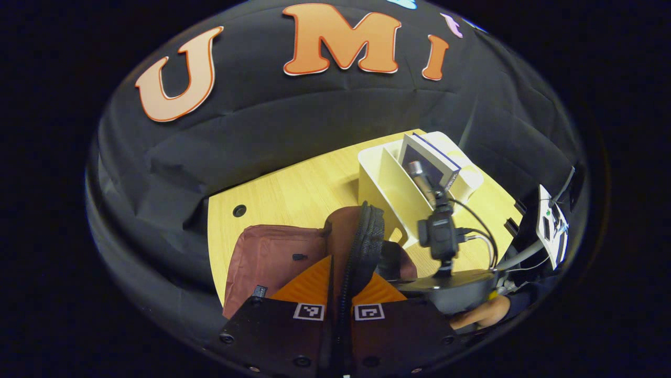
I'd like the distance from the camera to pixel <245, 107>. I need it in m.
It's roughly 0.353 meters from the lens.
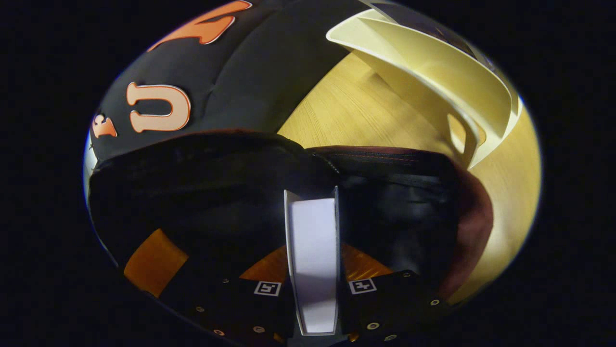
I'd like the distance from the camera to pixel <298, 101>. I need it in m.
It's roughly 0.486 meters from the lens.
